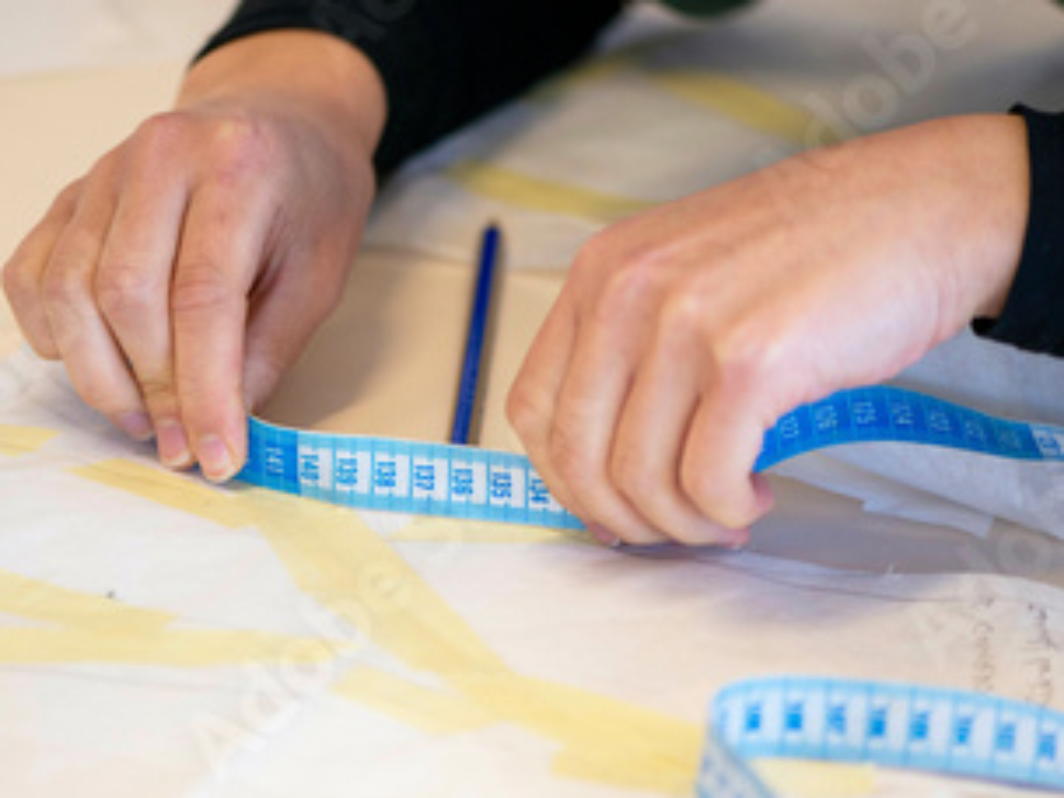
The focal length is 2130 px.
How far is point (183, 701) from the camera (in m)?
0.486
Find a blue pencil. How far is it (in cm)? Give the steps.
Location: (474, 337)
Edges: (460, 442), (491, 225)
Span in the image = √((491 - 460)² + (442 - 225)²) = 219 px
Physical span ≈ 6.0 cm
Depth = focal length · physical span / span in the image = 2130 · 6.0 / 219 = 58.4 cm
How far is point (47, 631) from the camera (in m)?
0.508
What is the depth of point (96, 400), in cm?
57.2
